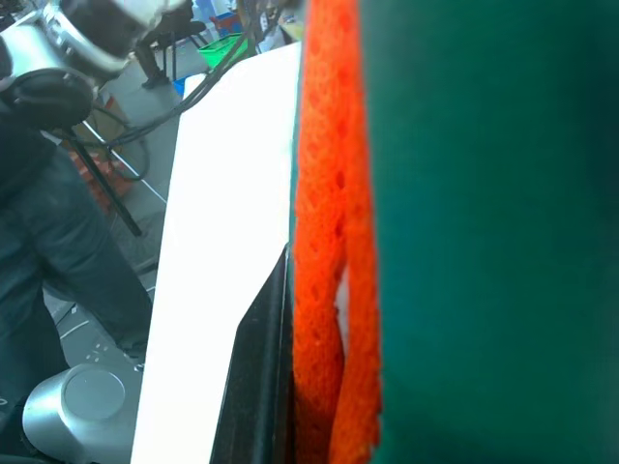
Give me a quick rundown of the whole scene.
A bright orange, mesh-like strip and a large blurry dark green surface fill the middle and right of the close-up view, with a white surface and a black angular part to the left. On the far left there's grey and silver robot-like hardware and someone's legs in dark trousers. The background looks like a workshop or lab, with cables, a green container and a grey floor.

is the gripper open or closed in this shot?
I can't tell, because the jaws aren't clearly visible in this view.

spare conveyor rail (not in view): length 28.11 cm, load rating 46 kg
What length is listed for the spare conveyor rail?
The spare conveyor rail is listed as 28.11 cm long.

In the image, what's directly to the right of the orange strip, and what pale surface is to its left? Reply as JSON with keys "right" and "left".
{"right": "large dark green surface", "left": "white surface"}

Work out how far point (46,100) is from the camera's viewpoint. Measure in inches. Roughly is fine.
Around 11 inches.

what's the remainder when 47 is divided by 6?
The remainder is 5.

